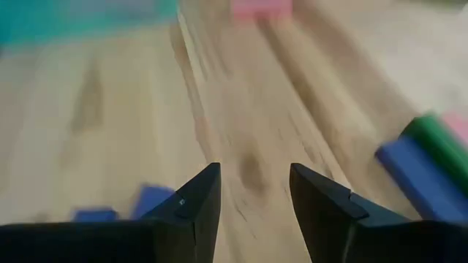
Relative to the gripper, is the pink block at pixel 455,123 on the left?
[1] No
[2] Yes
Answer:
1
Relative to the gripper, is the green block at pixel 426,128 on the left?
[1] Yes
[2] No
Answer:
2
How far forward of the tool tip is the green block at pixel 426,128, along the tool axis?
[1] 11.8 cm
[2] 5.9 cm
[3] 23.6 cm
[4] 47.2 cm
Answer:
2
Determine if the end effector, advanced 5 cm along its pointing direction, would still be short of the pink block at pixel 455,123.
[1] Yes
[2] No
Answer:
1
